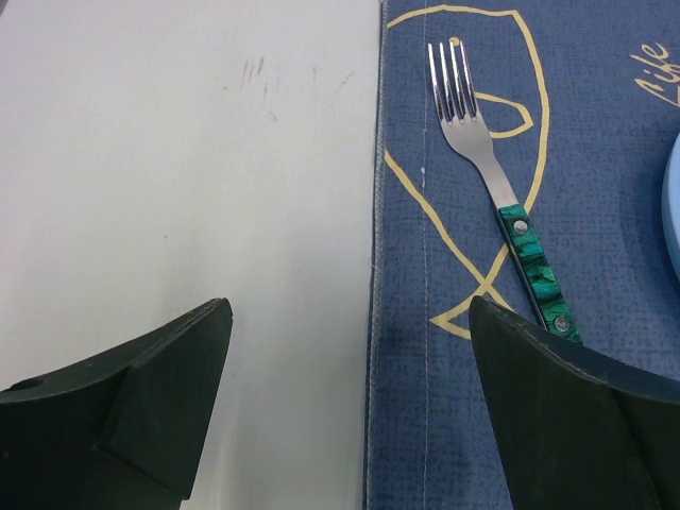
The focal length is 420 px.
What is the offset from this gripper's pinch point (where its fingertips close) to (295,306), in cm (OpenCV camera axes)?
(-2.3, 0.3, 3.5)

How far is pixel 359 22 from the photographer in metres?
0.256

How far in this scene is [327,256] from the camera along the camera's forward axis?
0.636ft

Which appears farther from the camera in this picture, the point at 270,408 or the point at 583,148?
the point at 583,148

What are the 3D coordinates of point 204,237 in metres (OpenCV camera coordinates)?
(-0.067, -0.009, 0.198)

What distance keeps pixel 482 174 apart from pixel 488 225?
2.7cm

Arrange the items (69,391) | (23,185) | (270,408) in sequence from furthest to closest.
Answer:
(23,185) > (270,408) > (69,391)

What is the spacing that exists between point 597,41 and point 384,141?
150 mm

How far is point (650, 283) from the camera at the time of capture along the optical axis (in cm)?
18.2

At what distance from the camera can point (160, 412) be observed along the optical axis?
0.097 meters

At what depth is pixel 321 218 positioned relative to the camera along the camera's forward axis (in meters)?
0.202

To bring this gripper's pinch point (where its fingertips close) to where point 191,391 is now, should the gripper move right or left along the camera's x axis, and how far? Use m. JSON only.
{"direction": "left", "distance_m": 0.044}

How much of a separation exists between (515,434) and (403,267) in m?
0.090

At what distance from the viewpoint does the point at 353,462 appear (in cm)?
15.9

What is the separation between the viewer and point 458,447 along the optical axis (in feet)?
0.516

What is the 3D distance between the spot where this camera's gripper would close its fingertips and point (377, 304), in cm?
3.5

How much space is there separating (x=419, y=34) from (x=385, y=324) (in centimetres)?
17.8

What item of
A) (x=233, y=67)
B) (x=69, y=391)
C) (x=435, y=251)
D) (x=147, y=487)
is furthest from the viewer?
(x=233, y=67)

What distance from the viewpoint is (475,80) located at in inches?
9.13

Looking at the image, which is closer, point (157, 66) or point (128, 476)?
point (128, 476)

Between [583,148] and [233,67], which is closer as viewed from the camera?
[583,148]

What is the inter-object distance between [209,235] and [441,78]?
0.153m

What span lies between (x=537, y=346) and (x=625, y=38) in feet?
0.809

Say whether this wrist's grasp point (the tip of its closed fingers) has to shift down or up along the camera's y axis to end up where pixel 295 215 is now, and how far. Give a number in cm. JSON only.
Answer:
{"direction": "up", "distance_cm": 3.9}

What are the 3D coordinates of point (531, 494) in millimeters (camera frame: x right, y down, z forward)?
(45, 57, 99)

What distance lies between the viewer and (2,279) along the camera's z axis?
0.190 metres

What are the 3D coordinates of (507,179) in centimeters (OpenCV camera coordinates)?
(8.0, -3.8, 20.4)
